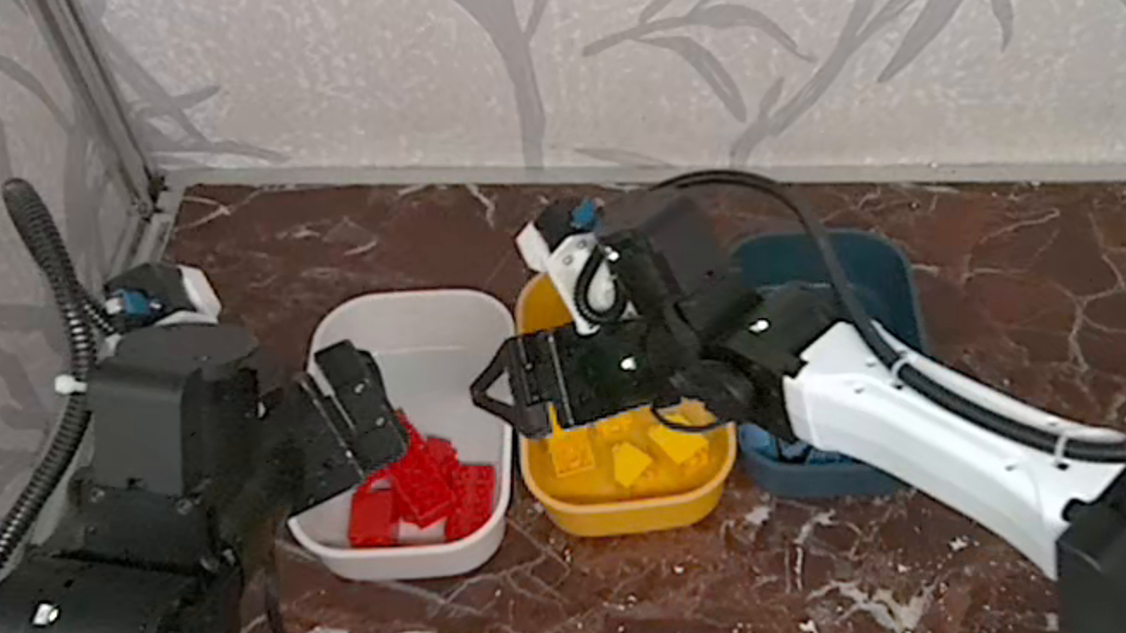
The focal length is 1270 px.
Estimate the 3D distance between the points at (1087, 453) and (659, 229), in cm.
26.5
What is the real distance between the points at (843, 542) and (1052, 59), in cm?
50.2
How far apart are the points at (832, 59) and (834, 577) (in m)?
0.48
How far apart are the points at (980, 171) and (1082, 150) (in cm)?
10.3
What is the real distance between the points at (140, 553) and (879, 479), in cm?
36.0
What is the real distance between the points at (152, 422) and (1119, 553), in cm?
40.6
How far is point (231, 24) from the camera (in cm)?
113.0
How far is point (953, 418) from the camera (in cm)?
62.2
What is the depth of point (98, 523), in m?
0.52
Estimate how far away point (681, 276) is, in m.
0.73
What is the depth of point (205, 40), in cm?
114.8
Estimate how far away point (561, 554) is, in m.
0.97
